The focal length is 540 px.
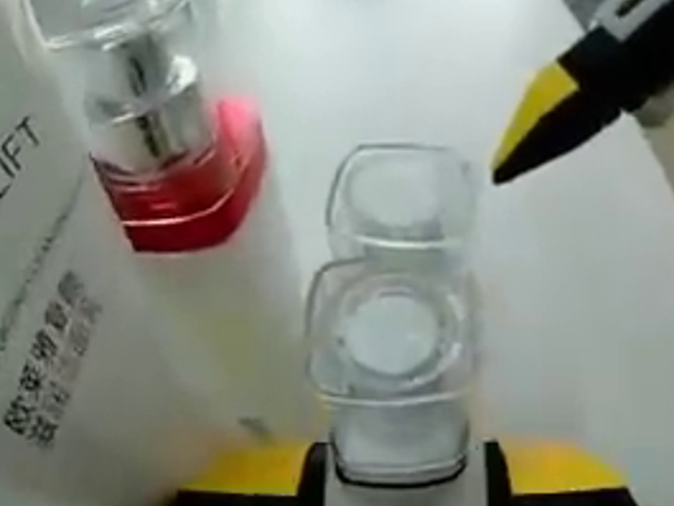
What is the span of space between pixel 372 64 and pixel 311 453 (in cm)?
31.7

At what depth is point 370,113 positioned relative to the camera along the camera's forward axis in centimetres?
32.8

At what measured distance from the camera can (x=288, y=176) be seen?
0.294 metres

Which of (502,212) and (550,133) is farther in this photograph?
(502,212)

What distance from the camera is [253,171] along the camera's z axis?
4.30 inches

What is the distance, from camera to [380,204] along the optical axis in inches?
3.98

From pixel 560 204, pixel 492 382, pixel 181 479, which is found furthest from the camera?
pixel 560 204

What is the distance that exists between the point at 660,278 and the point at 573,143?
0.317ft

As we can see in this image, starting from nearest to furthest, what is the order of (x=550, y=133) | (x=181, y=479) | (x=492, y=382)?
(x=181, y=479) < (x=550, y=133) < (x=492, y=382)

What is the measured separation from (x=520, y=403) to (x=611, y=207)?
126 millimetres

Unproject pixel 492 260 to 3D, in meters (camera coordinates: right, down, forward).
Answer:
(0.071, 0.004, 0.242)

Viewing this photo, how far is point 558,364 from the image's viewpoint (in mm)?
202

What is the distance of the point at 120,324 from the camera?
0.076 meters

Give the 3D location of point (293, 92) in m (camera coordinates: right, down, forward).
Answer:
(-0.030, -0.108, 0.353)

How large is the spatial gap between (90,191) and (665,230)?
0.866 ft

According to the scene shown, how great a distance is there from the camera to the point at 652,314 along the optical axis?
21.0 cm

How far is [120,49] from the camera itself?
0.079 m

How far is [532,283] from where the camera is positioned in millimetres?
230

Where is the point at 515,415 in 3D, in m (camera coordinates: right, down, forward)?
(0.066, 0.063, 0.190)

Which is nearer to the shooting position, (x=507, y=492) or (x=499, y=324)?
(x=507, y=492)

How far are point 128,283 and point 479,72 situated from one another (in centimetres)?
32.7

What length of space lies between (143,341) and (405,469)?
0.174ft

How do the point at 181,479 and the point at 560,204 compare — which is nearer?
the point at 181,479
